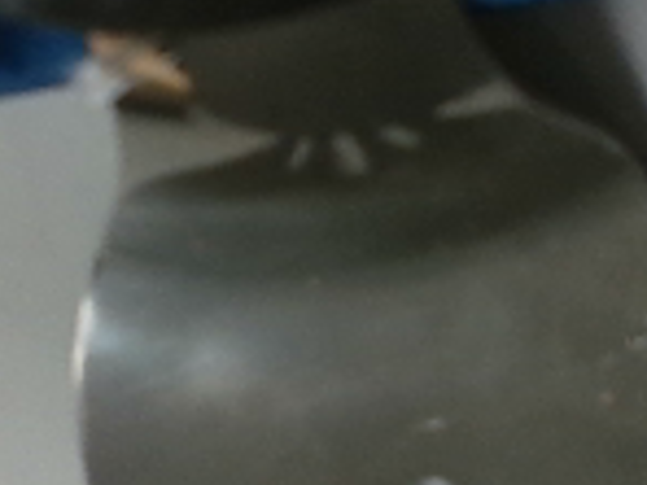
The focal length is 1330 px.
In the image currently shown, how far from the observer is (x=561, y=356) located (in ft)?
0.264

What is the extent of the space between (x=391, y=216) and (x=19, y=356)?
0.028m

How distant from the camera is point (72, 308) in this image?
0.087m

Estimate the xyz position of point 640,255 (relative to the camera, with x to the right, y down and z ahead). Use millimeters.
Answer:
(19, 1, 77)

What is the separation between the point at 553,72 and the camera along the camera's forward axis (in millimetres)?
79

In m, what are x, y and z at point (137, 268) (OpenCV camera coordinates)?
(-0.011, 0.002, 0.079)

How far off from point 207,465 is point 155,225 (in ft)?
0.056

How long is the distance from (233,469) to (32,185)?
22mm

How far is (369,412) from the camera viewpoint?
8.3 centimetres

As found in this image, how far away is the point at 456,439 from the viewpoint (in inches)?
3.29

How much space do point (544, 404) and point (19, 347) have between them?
0.111 ft

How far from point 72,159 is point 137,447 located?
0.018 metres

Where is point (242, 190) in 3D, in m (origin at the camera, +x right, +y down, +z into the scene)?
(-0.005, -0.003, 0.076)

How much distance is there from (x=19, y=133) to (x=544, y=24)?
3.2 cm

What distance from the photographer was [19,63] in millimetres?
54

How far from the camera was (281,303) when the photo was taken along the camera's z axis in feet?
0.261

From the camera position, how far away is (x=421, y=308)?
79 millimetres

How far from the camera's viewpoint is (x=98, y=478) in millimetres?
86
